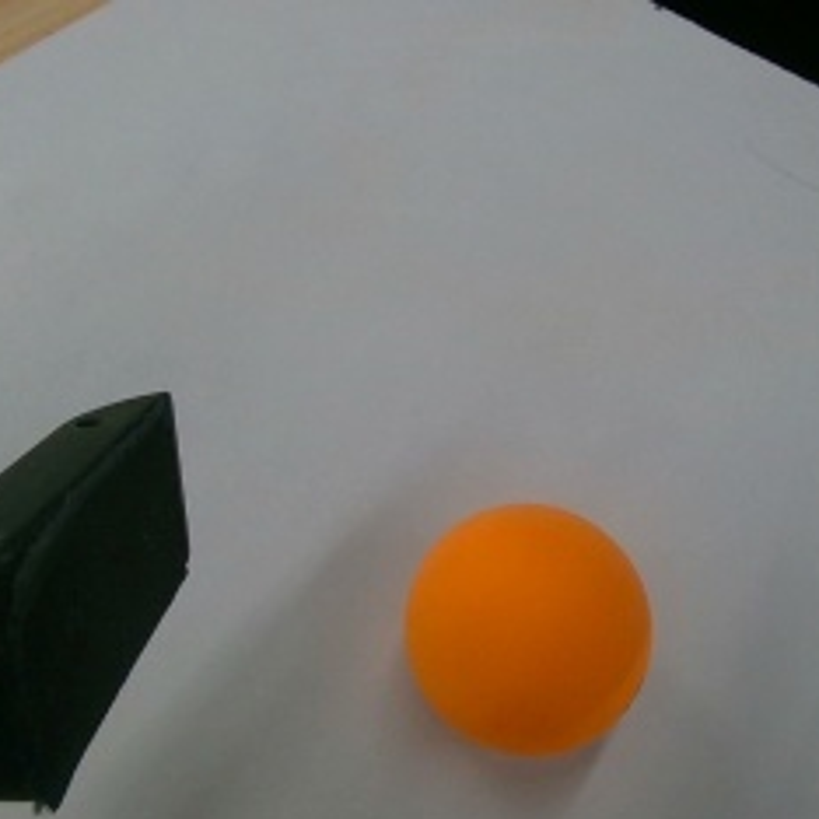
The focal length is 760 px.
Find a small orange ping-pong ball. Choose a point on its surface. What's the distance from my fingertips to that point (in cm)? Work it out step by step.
Where the fingertips would meet: at (505, 433), depth ≈ 11.2 cm
Small orange ping-pong ball: at (526, 603), depth ≈ 11.3 cm
Forward = object depth − fingertip depth = 11.3 − 11.2 = 0.1 cm
Right of the fingertips ≈ 0.3 cm
Down from the fingertips ≈ 2.5 cm
Straight-line distance = √(forward² + right² + down²) = √(0.1² + 0.3² + 2.5²) = 2.5 cm
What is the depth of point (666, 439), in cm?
17.0
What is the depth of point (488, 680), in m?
0.116
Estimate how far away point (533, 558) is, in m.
0.116
